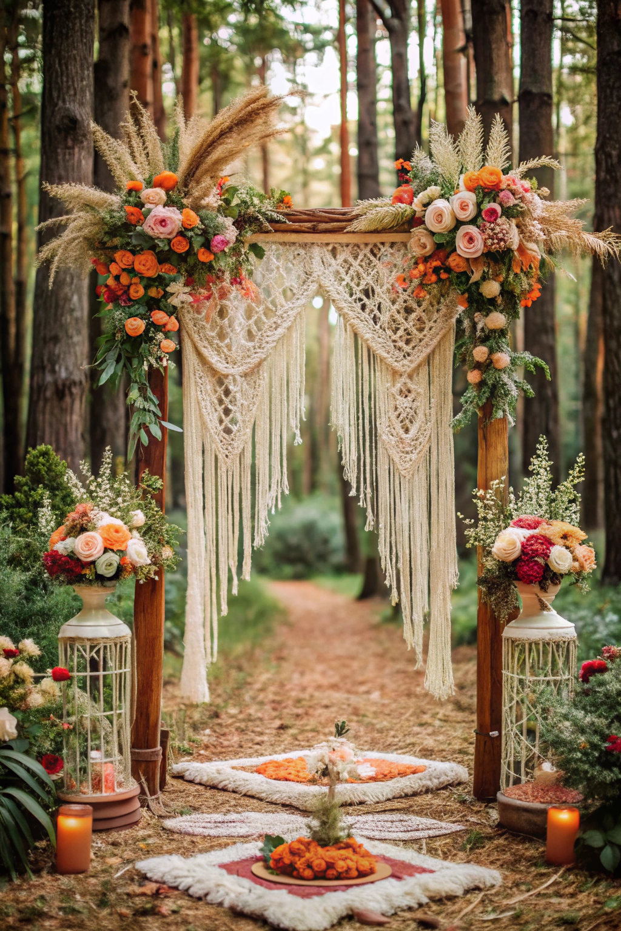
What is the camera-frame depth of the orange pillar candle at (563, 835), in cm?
308.8
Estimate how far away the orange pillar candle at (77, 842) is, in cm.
304.7
